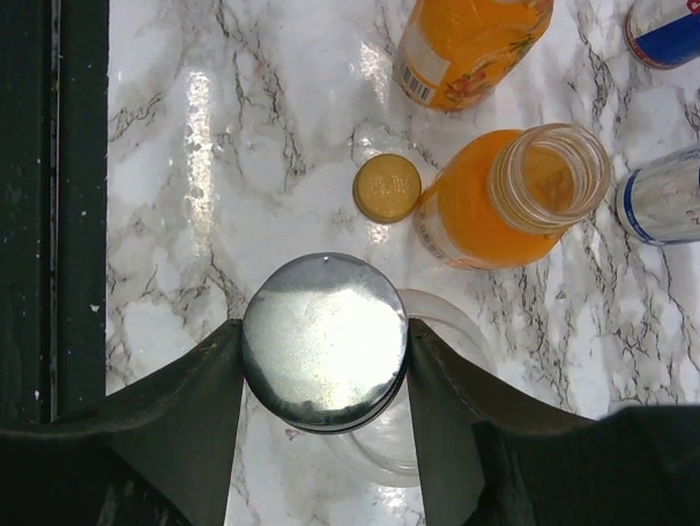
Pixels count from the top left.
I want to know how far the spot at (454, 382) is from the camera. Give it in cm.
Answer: 9.1 cm
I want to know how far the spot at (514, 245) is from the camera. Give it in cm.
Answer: 19.3 cm
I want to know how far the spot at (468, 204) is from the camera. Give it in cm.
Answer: 19.5 cm
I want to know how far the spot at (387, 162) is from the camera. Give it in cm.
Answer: 26.6 cm
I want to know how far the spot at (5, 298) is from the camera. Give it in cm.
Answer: 26.1 cm
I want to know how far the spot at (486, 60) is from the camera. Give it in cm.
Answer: 22.9 cm
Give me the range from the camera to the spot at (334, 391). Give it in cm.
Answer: 12.7 cm
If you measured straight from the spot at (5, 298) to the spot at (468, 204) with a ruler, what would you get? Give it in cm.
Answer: 26.6 cm
